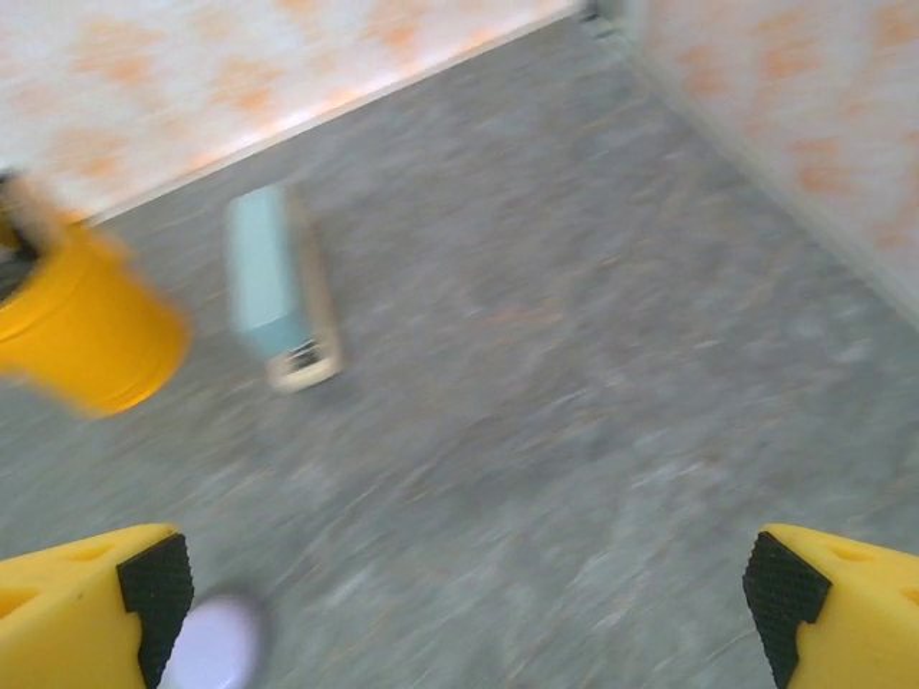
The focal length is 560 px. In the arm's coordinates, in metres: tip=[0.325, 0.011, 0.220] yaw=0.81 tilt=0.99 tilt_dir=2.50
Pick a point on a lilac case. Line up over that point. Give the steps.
Lilac case: pixel (217, 643)
Where the gripper would land: (543, 627)
Error right in the picture: about -0.160 m
Error up in the picture: about -0.007 m
Picture right, in the arm's axes = (cos(yaw), sin(yaw)) = (cos(0.81), sin(0.81)) = (0.689, 0.724)
Picture up, in the arm's axes = (-sin(yaw), cos(yaw)) = (-0.724, 0.689)
Move = error right * picture right + error up * picture up = -0.160 * (0.689, 0.724) + (-0.007) * (-0.724, 0.689) = (-0.105, -0.121) m
New position = tip + move = (0.325, 0.011) + (-0.105, -0.121) = (0.220, -0.110) m
Length of the move = sqrt((-0.105)^2 + (-0.121)^2) = 0.160 m
Lined up already (within 0.02 m)? 0.160 >= 0.02, so no
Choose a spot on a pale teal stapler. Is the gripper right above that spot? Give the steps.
Pale teal stapler: pixel (280, 294)
Where the gripper would land: (543, 627)
Error right in the picture: about -0.134 m
Error up in the picture: about 0.167 m
Picture right, in the arm's axes = (cos(yaw), sin(yaw)) = (cos(0.81), sin(0.81)) = (0.689, 0.724)
Picture up, in the arm's axes = (-sin(yaw), cos(yaw)) = (-0.724, 0.689)
Move = error right * picture right + error up * picture up = -0.134 * (0.689, 0.724) + 0.167 * (-0.724, 0.689) = (-0.213, 0.018) m
New position = tip + move = (0.325, 0.011) + (-0.213, 0.018) = (0.112, 0.029) m
Length of the move = sqrt((-0.213)^2 + 0.018^2) = 0.214 m
Lined up (within 0.02 m)? 0.214 >= 0.02, so no
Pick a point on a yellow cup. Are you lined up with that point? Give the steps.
Yellow cup: pixel (79, 338)
Where the gripper would land: (543, 627)
Error right in the picture: about -0.250 m
Error up in the picture: about 0.145 m
Picture right, in the arm's axes = (cos(yaw), sin(yaw)) = (cos(0.81), sin(0.81)) = (0.689, 0.724)
Picture up, in the arm's axes = (-sin(yaw), cos(yaw)) = (-0.724, 0.689)
Move = error right * picture right + error up * picture up = -0.250 * (0.689, 0.724) + 0.145 * (-0.724, 0.689) = (-0.277, -0.081) m
New position = tip + move = (0.325, 0.011) + (-0.277, -0.081) = (0.048, -0.070) m
Length of the move = sqrt((-0.277)^2 + (-0.081)^2) = 0.289 m
Lined up (within 0.02 m)? 0.289 >= 0.02, so no
